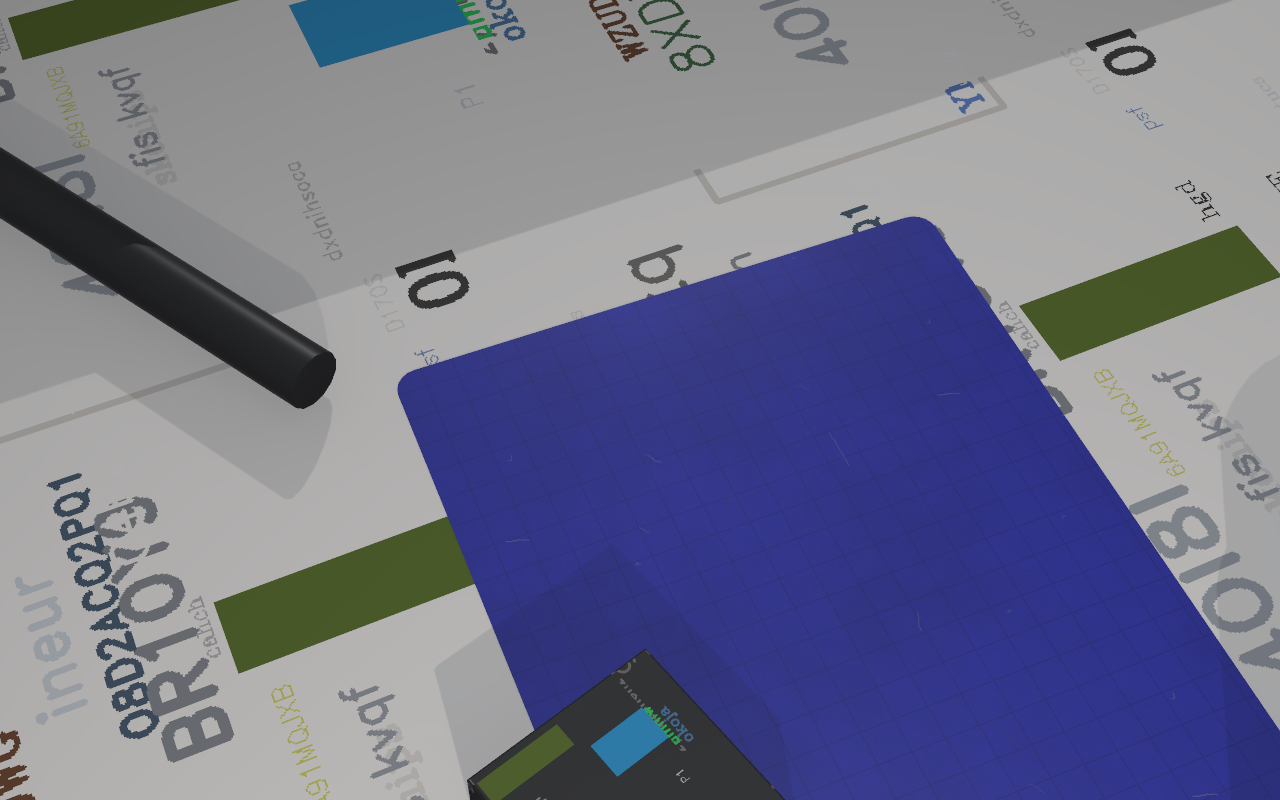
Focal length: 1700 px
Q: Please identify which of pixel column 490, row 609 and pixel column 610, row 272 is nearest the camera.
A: Pixel column 490, row 609.
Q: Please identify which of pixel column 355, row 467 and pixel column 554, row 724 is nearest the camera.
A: Pixel column 554, row 724.
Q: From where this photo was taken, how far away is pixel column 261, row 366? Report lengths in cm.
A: 64.3 cm.
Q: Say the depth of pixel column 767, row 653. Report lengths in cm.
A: 59.7 cm.
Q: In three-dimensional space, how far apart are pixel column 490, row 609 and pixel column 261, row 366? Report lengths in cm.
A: 13.1 cm.
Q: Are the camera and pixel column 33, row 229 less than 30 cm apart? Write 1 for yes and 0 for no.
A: 0
